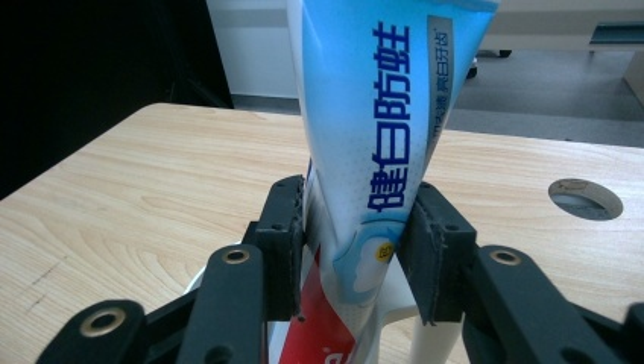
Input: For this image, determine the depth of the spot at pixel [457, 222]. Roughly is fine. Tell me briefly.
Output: The range from the camera to the spot at pixel [457, 222] is 74 mm.
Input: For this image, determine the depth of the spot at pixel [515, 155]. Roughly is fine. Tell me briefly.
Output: The range from the camera to the spot at pixel [515, 155] is 319 mm.
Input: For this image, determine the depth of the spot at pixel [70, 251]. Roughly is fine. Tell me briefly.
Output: The range from the camera to the spot at pixel [70, 251] is 285 mm.
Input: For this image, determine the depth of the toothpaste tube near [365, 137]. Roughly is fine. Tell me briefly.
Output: The range from the camera to the toothpaste tube near [365, 137] is 71 mm.
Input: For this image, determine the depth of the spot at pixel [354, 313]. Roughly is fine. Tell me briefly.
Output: The range from the camera to the spot at pixel [354, 313] is 88 mm.
